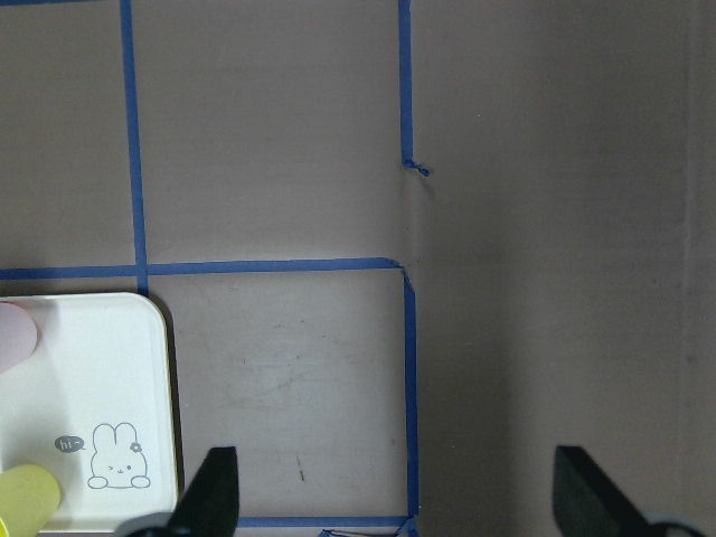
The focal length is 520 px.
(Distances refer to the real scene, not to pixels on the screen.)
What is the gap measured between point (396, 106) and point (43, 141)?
314 millimetres

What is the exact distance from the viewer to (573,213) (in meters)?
0.448

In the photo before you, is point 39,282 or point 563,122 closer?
point 563,122

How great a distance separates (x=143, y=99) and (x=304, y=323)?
0.242 meters

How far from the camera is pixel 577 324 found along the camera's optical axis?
1.496 ft

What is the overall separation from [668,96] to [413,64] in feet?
0.711

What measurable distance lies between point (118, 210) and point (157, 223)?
37mm

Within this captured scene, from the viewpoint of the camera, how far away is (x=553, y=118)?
0.441 meters

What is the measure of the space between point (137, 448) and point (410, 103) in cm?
39.7

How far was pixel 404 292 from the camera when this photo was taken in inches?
18.09

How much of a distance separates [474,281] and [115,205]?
0.326 metres

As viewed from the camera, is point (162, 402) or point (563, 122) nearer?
point (563, 122)

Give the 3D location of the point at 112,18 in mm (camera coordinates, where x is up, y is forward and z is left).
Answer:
(219, 448, 215)

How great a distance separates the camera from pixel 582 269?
1.481 feet

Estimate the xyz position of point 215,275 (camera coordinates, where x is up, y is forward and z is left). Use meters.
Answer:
(-0.005, 0.465, 0.130)

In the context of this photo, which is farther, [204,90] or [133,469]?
[133,469]

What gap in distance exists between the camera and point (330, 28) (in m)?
0.442

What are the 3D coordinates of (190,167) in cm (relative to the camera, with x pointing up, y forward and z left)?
(9.1, 45.7, 15.0)

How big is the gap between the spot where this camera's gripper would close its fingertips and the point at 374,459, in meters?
0.334

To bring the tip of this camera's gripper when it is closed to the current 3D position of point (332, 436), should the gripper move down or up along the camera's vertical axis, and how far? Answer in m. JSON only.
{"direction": "down", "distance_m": 0.094}

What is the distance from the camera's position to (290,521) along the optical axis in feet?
1.580

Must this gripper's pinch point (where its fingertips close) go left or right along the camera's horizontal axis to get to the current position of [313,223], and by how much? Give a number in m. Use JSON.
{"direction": "left", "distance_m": 0.054}

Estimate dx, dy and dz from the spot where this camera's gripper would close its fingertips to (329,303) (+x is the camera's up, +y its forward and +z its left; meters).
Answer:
(0.028, 0.303, 0.040)

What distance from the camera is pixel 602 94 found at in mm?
438

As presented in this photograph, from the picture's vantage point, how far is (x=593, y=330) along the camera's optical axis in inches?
17.95
